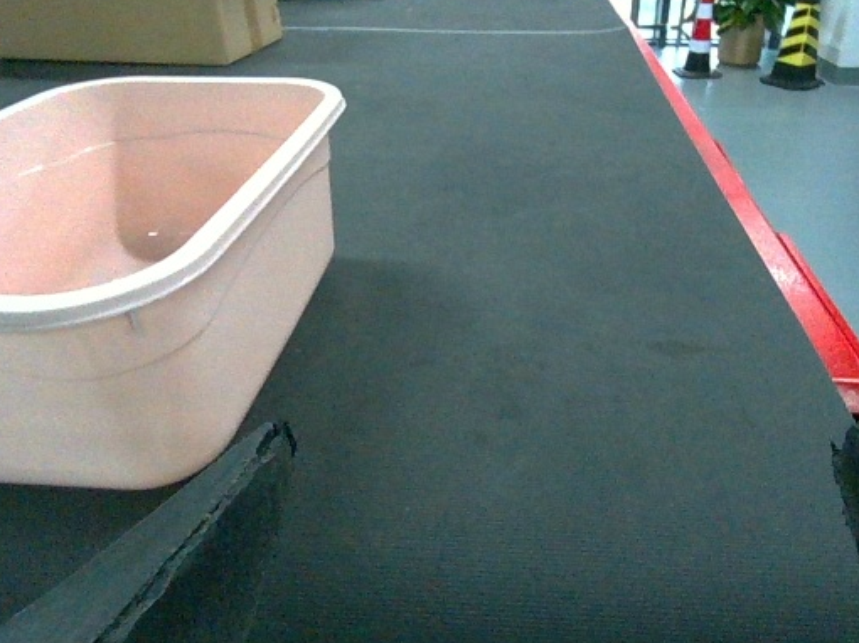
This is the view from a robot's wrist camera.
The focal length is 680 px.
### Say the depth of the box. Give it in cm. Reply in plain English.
The estimated depth of the box from the camera is 26.8 centimeters.

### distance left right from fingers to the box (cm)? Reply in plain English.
The sideways correction needed to align the end effector with the box is 15.6 centimeters left.

